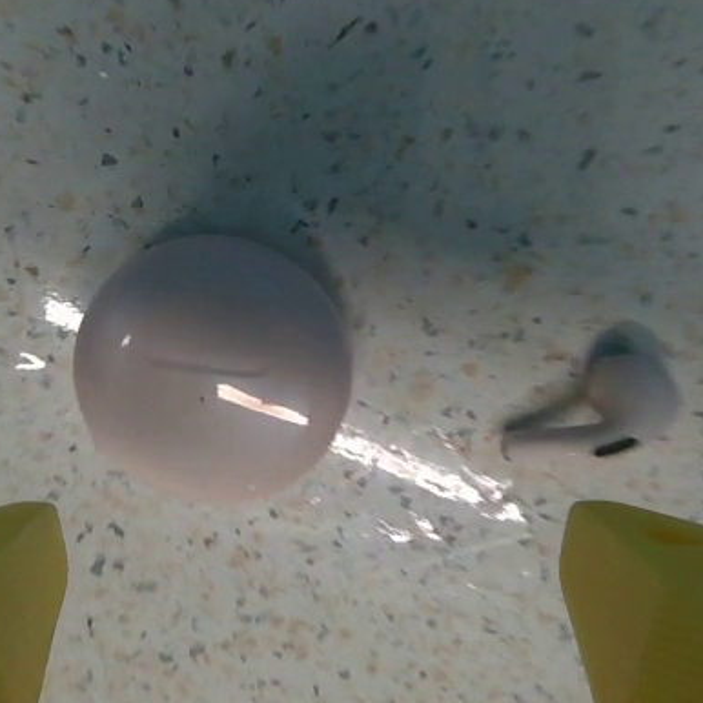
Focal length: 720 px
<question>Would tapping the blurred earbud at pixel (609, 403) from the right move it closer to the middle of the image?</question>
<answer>yes</answer>
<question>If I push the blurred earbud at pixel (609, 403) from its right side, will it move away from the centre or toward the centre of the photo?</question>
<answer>toward the centre</answer>
